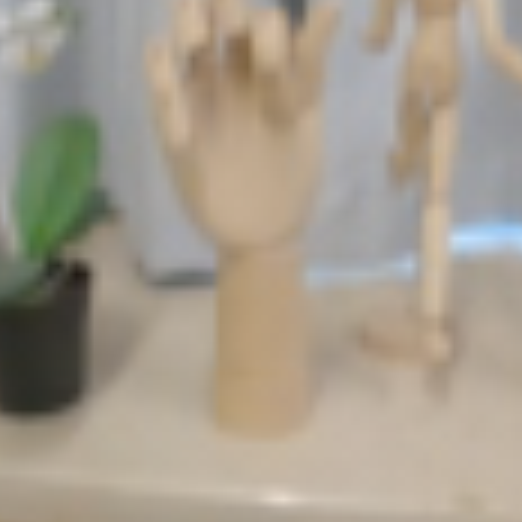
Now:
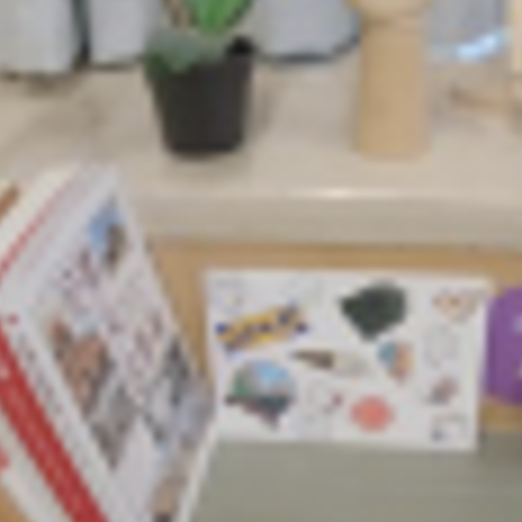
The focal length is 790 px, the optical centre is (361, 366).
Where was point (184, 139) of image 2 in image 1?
[4, 391]
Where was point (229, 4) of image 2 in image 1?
[64, 217]
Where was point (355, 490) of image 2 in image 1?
out of view
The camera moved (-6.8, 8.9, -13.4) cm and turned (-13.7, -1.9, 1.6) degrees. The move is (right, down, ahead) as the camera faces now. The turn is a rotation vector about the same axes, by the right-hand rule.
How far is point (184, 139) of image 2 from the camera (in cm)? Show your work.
In image 1: (4, 391)
Lens distortion: too large to triangulate
Estimated depth ~ 57.2 cm
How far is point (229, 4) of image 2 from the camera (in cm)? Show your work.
In image 1: (64, 217)
Lens distortion: too large to triangulate
Estimated depth ~ 53.8 cm
